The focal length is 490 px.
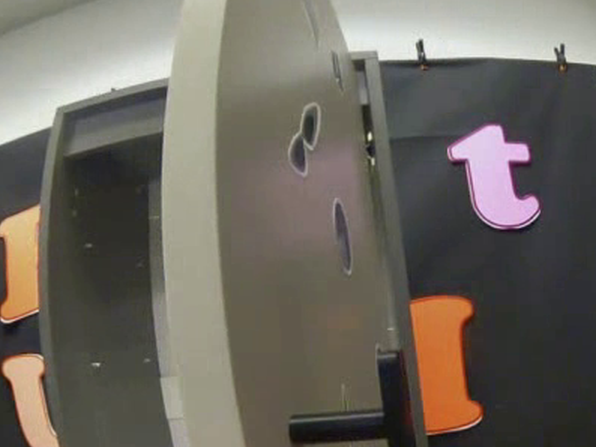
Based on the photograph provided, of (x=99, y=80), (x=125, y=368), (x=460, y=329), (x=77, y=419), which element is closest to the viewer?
(x=77, y=419)

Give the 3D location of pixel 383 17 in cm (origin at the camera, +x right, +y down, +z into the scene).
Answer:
(18.8, -67.8, 125.8)

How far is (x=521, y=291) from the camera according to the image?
83.8 cm

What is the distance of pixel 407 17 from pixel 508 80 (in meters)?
0.418

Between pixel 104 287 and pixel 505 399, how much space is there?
704mm

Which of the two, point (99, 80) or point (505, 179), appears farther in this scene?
point (99, 80)

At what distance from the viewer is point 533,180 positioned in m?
0.909

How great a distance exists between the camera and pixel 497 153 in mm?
942

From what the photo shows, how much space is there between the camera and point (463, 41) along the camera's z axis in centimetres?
117.7

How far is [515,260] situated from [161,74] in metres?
0.999

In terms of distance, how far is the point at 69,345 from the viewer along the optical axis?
46.3cm

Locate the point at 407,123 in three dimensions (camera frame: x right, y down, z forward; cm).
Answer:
(21.3, -24.6, 99.8)

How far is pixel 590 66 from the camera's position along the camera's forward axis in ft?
3.216

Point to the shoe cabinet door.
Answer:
[257,297]

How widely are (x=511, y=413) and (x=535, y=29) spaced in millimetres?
1165

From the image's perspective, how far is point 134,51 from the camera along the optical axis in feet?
4.169

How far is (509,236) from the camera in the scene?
87.8 centimetres

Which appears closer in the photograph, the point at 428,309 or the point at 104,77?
the point at 428,309
